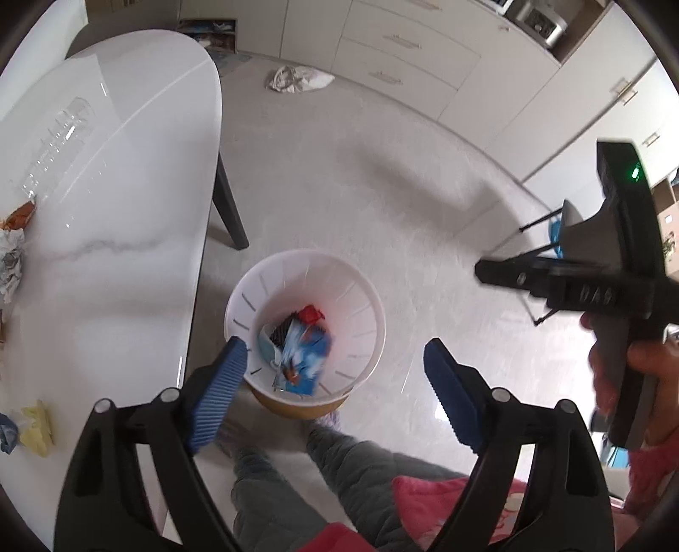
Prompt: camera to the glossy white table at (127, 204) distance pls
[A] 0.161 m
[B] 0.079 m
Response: A

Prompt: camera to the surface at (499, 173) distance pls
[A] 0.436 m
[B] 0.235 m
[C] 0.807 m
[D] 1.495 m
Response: D

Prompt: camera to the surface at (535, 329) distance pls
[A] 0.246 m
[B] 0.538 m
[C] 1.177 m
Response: C

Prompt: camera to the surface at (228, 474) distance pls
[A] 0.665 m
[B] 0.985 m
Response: A

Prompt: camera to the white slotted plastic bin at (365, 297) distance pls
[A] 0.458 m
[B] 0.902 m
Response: A

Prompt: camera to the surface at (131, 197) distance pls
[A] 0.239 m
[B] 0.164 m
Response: B

